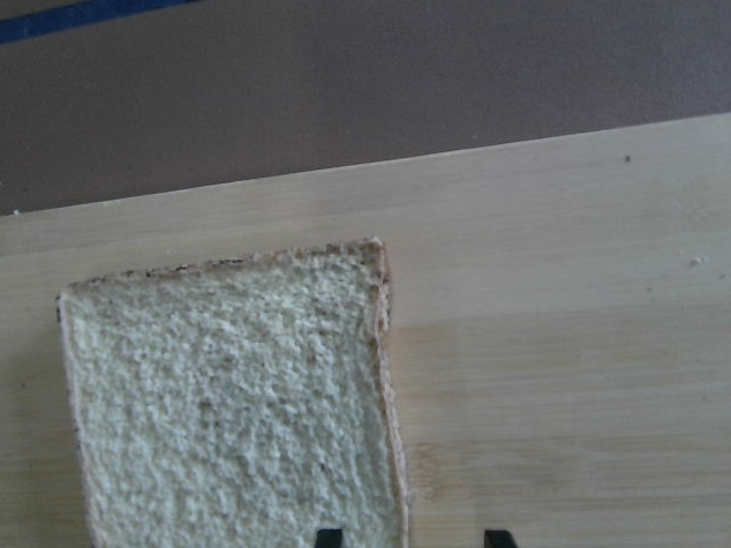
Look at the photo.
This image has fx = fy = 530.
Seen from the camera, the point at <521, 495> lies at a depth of 0.166 m.
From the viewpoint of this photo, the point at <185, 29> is 0.209 m away.
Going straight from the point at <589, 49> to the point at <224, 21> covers 0.135 m.
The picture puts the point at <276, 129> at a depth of 0.198 m.
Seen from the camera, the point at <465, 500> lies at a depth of 0.169 m.
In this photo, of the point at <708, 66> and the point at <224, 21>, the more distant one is the point at <224, 21>.
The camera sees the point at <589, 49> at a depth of 0.180 m.
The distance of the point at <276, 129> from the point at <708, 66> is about 0.148 m.
